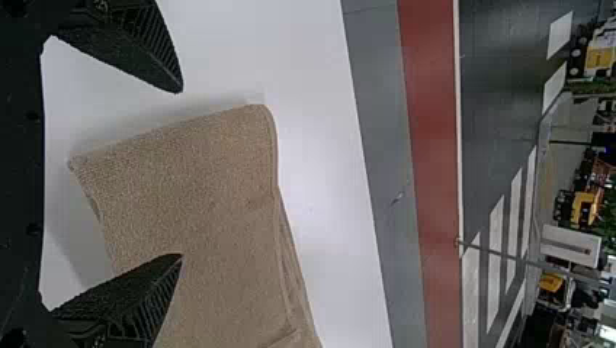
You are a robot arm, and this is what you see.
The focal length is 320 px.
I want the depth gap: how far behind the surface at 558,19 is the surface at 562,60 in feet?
3
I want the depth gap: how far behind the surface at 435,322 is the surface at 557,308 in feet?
13
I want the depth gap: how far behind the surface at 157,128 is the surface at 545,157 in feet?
18
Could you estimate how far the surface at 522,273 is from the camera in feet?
21
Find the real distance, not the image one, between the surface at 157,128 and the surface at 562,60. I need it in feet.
28
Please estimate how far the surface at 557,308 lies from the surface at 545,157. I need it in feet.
13
